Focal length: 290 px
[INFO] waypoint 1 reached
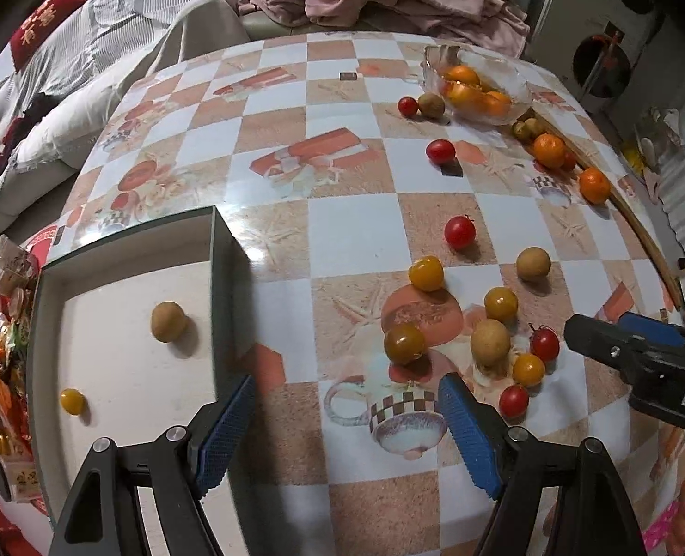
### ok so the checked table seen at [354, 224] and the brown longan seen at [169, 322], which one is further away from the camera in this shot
the checked table

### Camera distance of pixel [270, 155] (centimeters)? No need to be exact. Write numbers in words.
twenty-two centimetres

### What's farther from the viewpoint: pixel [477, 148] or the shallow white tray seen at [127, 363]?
pixel [477, 148]

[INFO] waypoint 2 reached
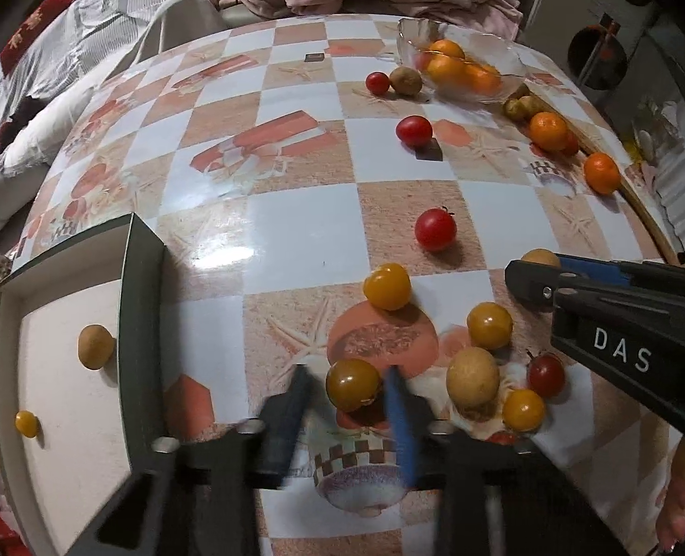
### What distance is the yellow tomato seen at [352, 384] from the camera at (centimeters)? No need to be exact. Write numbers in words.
eleven centimetres

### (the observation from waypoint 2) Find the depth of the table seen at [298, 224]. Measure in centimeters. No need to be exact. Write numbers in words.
fifteen centimetres

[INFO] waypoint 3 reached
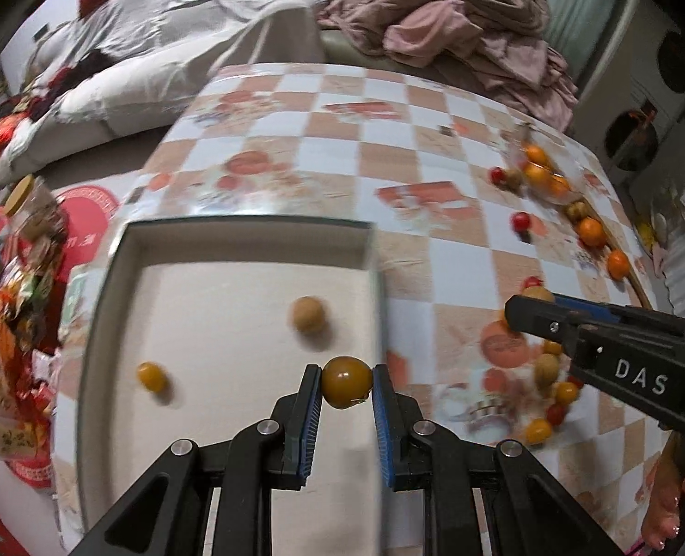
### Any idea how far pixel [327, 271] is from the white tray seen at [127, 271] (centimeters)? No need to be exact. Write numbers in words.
eighteen centimetres

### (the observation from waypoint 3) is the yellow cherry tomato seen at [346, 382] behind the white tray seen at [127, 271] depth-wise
no

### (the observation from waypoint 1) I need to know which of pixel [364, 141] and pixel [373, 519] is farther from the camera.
pixel [364, 141]

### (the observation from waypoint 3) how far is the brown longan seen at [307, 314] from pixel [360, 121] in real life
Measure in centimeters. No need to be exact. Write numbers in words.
twenty-seven centimetres

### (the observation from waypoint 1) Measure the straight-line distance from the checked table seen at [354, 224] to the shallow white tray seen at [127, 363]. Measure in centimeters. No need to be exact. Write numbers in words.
nineteen centimetres

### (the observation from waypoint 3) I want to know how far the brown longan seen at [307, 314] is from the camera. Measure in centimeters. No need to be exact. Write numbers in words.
eighteen centimetres

